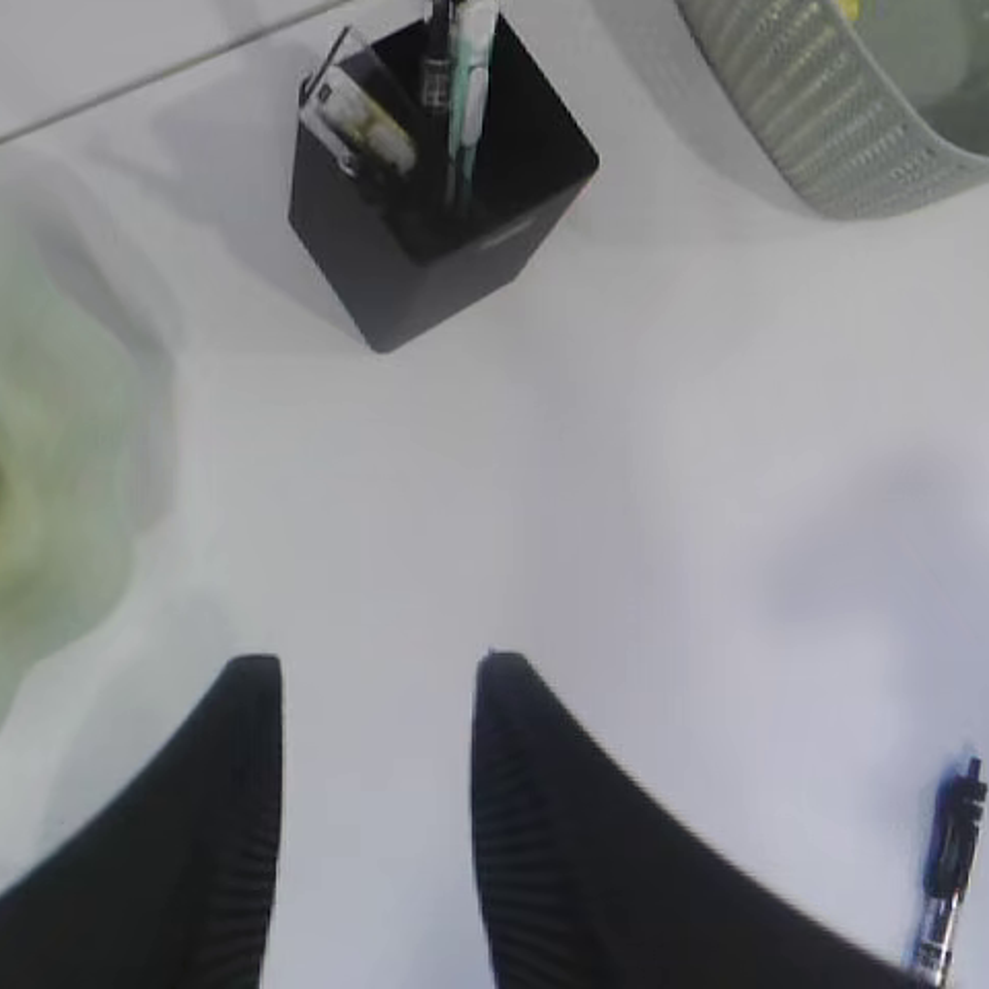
Query: In a list sorted by decreasing x-coordinate, would an object exactly at the image centre come after or before the basket at (870, 139)?
Result: After.
Query: Is the horizontal gap from the basket at (870, 139) to the right edge bigger than half the image width?
Result: No.
